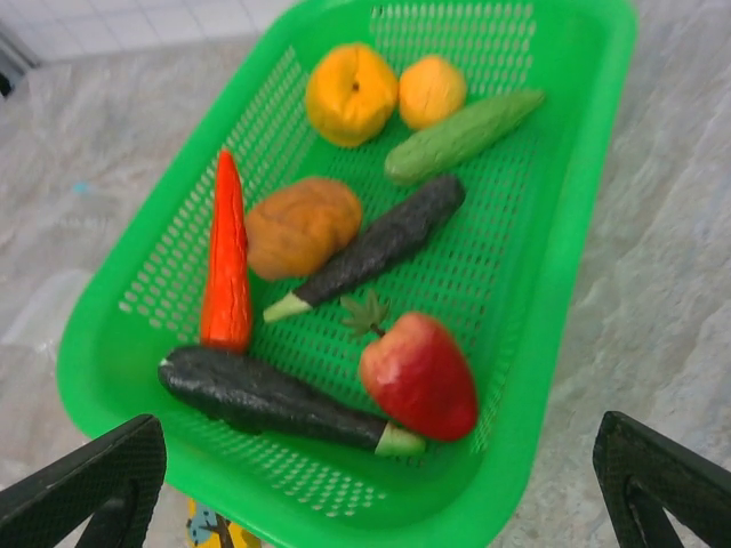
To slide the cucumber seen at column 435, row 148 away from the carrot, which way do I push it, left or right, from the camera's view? right
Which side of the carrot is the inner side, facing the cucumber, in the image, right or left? right
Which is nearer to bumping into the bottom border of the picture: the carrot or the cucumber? the carrot
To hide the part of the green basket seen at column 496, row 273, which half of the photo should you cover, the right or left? right
